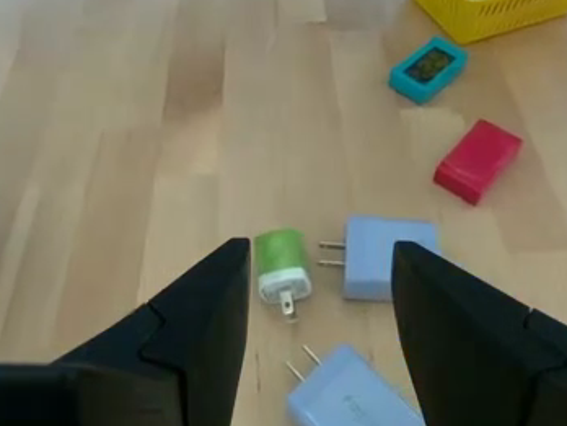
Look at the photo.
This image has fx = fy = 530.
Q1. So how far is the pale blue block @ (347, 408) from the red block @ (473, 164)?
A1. Looks like 18.9 centimetres.

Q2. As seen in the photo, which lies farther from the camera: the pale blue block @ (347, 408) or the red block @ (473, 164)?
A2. The red block lies farther out.

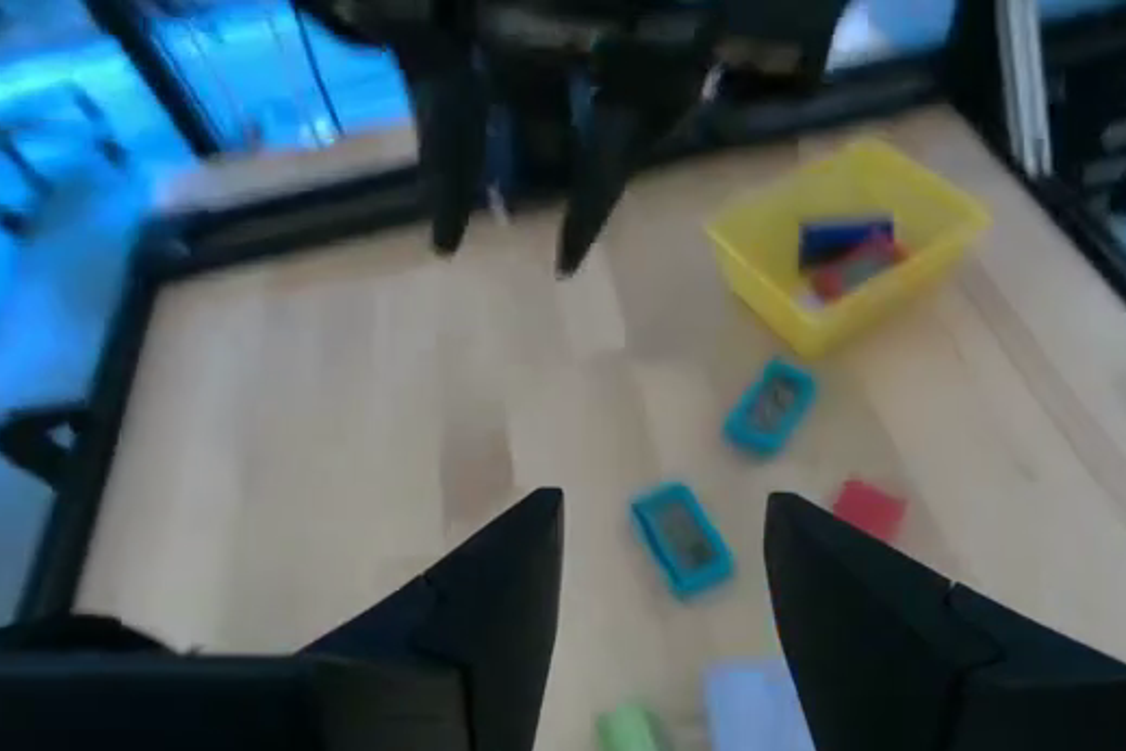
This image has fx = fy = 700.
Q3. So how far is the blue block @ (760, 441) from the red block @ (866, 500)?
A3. Looks like 6.9 centimetres.

